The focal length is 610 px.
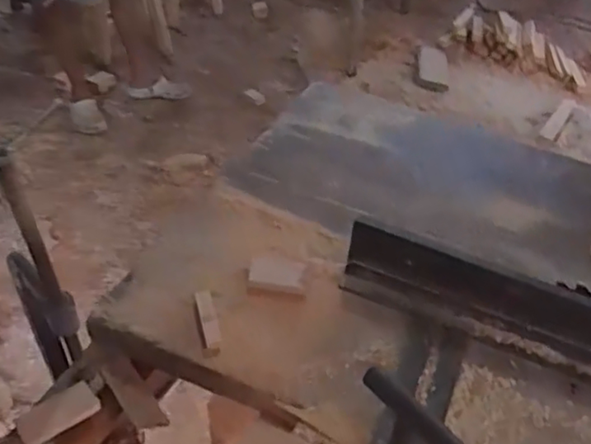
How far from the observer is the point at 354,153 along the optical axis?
915 millimetres

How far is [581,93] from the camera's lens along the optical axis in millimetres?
2548

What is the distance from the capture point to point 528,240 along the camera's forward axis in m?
0.813

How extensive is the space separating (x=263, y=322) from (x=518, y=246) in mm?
375

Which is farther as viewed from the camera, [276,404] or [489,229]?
[489,229]

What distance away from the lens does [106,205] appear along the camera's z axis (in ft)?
6.508

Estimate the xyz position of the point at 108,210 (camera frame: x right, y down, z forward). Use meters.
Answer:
(-0.581, -0.036, 1.981)

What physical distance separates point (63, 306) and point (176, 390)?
3.158 ft

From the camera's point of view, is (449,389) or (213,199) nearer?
(449,389)

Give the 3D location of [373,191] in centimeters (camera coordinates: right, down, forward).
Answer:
(11.5, -4.5, 87.4)

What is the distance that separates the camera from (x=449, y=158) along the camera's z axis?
3.206ft

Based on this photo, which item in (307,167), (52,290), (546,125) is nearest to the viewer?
(52,290)

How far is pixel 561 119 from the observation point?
243.8 cm

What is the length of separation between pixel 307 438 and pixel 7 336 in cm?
128.2

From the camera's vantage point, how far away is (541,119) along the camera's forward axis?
8.107ft

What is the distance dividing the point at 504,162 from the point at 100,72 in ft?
6.275

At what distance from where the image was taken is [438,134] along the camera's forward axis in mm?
987

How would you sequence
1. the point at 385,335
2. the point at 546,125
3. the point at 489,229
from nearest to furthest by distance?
the point at 385,335 → the point at 489,229 → the point at 546,125

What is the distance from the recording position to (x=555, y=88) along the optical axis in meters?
2.564

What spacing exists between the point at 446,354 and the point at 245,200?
341 millimetres

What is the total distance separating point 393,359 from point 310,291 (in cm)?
12.7

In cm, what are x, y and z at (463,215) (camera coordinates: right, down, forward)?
(23.6, -0.9, 83.2)

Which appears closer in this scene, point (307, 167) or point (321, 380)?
point (321, 380)
